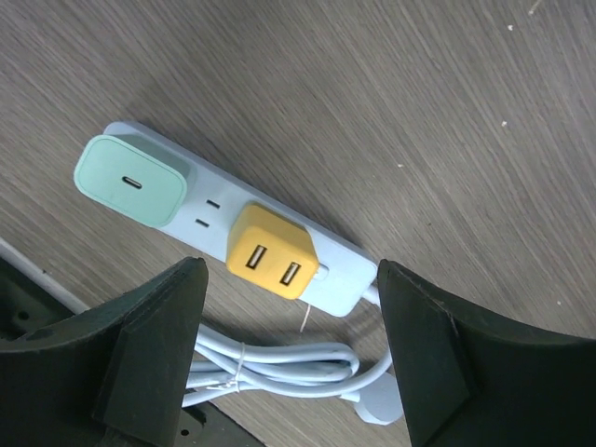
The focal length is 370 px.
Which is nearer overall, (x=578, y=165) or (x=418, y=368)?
(x=418, y=368)

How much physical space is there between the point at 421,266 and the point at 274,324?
0.113m

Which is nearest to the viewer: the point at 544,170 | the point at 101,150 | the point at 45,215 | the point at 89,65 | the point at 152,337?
the point at 152,337

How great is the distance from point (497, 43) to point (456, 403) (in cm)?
22.0

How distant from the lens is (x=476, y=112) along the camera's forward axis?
23.0cm

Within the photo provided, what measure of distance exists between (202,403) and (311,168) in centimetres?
19.5

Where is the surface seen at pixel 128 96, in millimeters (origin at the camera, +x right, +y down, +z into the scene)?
(-95, -72, 201)

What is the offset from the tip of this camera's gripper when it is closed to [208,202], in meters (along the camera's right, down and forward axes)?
(-0.046, -0.031, 0.049)

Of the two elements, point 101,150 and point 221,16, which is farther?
point 221,16

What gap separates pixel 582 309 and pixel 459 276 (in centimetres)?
11.9

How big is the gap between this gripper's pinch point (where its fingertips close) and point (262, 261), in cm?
2.0

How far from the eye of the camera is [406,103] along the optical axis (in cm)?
22.2

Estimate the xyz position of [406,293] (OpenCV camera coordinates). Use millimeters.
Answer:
(34, 21, 115)

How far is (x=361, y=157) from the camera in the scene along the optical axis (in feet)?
0.754

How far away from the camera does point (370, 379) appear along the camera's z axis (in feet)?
0.800

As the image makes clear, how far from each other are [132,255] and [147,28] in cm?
13.2

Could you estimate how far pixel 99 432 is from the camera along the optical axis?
0.074 metres

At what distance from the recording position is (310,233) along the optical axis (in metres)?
0.211

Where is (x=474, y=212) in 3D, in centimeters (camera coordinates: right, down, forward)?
(12.2, -0.9, 25.3)

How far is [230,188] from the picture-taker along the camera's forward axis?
0.649 feet

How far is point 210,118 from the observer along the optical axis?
21.1 centimetres

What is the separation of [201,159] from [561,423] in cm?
19.1

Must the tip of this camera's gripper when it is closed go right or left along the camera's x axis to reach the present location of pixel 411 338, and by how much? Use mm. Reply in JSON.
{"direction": "right", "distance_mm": 37}

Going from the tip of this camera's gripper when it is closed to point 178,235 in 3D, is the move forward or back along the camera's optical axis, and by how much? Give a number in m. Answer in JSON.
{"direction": "forward", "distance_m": 0.053}

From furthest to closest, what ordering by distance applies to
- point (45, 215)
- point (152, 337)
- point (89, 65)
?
point (45, 215), point (89, 65), point (152, 337)

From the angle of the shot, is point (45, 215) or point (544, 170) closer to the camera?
point (45, 215)

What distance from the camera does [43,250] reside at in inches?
8.76
